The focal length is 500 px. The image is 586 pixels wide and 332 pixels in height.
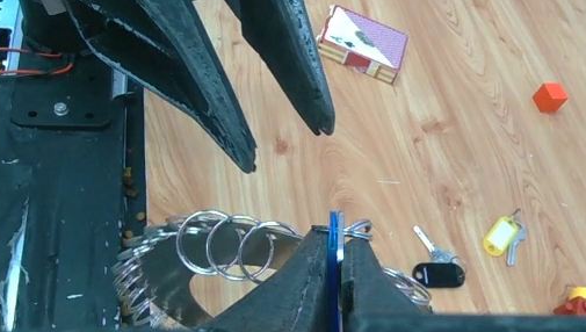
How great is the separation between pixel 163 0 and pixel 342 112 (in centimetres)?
36.7

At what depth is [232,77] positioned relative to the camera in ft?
1.607

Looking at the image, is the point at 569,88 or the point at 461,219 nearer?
the point at 461,219

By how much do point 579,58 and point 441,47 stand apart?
22.0 cm

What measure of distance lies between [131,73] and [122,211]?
0.238m

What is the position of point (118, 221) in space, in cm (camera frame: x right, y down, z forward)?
(-12.8, 4.1, 38.9)

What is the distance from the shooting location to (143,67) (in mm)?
179

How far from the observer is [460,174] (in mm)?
482

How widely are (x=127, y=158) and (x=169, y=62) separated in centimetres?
27.1

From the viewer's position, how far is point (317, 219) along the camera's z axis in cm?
42.2

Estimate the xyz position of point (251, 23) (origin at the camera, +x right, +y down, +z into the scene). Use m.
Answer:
(-0.013, -0.048, 0.174)

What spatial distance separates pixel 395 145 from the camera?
1.590 ft

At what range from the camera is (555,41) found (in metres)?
0.649

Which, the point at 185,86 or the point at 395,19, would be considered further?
the point at 395,19

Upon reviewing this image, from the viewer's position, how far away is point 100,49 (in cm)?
18.2

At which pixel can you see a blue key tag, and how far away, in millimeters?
(333, 255), 121 millimeters

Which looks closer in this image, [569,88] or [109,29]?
[109,29]

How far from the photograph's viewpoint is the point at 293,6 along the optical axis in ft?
0.493
